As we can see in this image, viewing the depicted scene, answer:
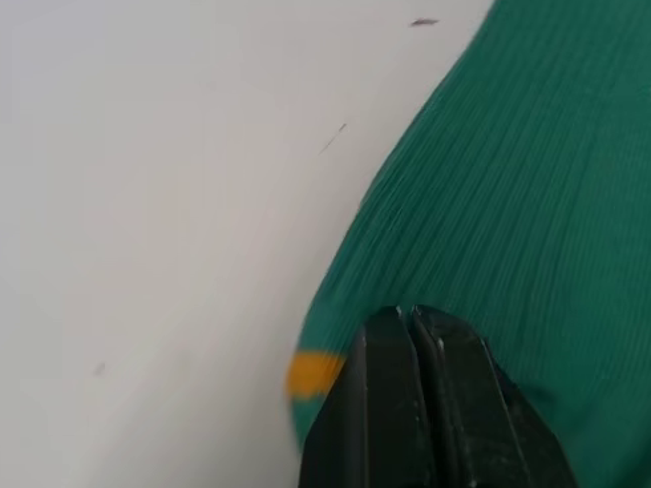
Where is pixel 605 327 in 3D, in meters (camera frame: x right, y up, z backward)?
(0.054, -0.016, -0.093)

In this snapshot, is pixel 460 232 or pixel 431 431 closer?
pixel 431 431

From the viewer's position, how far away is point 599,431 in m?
0.085

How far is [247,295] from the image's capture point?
10.3 centimetres

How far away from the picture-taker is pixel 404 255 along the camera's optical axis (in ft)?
0.326

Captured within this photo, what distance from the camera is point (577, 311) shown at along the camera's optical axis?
95 mm

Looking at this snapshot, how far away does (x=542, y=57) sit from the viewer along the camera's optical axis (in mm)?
124

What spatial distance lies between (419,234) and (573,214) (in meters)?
0.034

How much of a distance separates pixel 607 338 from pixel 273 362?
0.063 meters

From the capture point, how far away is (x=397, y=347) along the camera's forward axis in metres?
0.072

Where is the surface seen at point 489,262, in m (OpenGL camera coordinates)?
(0.032, -0.004, -0.099)

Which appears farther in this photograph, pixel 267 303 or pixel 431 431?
pixel 267 303

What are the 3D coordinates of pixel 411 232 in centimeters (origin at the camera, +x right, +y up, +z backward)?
(1.7, 0.2, -10.2)

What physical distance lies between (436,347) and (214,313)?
0.159 ft

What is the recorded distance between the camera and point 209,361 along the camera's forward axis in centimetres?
9.6

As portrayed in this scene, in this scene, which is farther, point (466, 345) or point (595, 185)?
point (595, 185)

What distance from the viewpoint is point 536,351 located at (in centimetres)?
9.2

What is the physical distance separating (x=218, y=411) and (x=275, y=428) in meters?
0.011

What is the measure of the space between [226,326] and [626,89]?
109 mm

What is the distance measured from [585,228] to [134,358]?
94 millimetres

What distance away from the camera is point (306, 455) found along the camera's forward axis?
0.066 m
